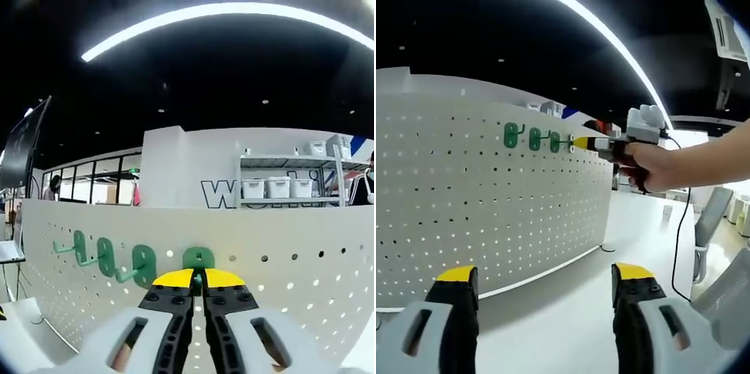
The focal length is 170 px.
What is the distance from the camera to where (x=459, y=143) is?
0.662 feet

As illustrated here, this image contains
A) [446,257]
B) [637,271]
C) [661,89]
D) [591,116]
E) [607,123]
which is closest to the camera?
[637,271]

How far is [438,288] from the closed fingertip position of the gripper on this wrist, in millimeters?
81

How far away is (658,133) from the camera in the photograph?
0.816 feet

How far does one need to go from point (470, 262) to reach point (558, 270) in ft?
0.786

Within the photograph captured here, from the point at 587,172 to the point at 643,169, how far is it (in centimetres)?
16.4

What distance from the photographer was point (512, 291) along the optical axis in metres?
0.293

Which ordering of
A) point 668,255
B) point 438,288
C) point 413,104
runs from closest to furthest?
point 438,288 < point 413,104 < point 668,255

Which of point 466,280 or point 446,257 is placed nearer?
point 466,280

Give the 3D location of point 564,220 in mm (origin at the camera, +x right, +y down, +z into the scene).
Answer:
(3, 81, 391)

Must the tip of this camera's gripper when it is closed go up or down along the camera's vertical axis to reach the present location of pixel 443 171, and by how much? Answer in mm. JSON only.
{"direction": "up", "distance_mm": 76}

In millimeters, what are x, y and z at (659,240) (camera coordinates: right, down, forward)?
(423, 224, 600)

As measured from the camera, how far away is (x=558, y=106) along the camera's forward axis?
10.043 feet

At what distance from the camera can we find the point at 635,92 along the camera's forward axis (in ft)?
10.433

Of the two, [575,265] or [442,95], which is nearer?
[442,95]

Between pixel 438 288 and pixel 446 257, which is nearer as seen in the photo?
pixel 438 288

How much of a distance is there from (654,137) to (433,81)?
301.6 centimetres

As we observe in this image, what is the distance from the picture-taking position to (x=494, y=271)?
0.269 meters

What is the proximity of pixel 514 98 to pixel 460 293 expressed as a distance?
3.284 meters

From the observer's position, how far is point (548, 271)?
381mm

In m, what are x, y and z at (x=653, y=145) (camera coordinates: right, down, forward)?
(0.158, -0.071, 0.248)

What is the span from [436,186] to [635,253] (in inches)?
22.95

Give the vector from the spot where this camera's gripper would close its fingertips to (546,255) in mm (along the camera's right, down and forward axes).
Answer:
(-20, 108, 244)

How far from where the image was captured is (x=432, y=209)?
0.182m

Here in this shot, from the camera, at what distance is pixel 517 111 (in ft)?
0.861

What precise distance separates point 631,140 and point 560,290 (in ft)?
1.123

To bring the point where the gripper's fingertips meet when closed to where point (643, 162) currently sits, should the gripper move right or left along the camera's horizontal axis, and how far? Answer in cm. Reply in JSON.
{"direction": "right", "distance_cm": 15.4}
